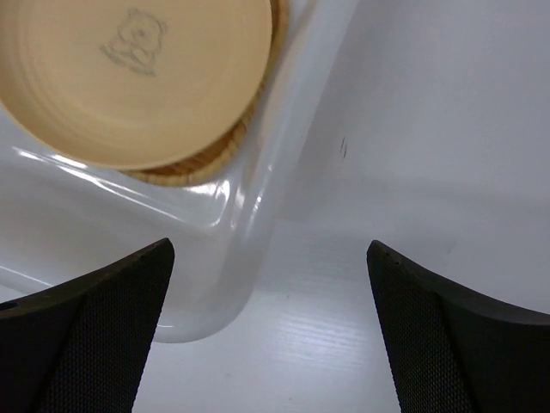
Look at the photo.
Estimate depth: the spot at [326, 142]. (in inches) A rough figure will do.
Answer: 11 in
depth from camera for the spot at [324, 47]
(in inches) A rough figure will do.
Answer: 11 in
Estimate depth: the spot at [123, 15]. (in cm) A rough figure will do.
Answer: 25 cm
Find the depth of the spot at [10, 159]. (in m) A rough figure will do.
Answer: 0.28 m
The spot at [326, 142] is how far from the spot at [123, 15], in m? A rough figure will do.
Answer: 0.19 m
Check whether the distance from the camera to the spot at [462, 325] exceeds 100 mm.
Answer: no
